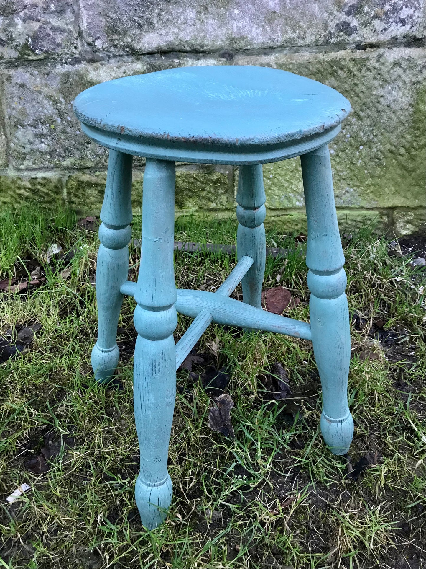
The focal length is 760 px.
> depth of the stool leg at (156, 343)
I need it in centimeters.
81.3 centimetres
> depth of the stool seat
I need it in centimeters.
76.7 centimetres
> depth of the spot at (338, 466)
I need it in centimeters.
96.4 centimetres
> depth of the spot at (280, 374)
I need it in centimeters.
109.7 centimetres
